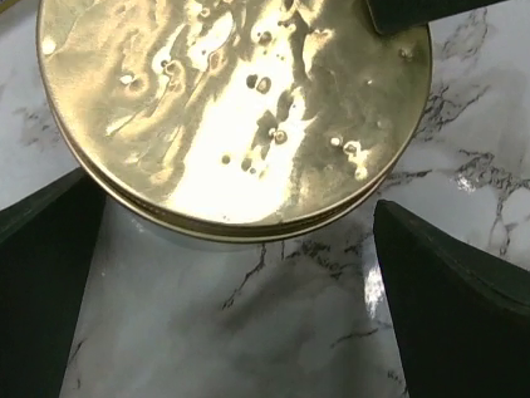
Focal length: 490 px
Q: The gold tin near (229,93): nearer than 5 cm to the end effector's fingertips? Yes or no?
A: No
